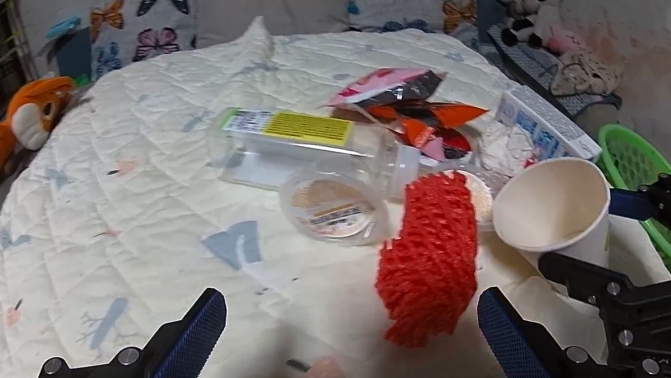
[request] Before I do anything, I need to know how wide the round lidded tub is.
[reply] Approx. 7.0 cm.
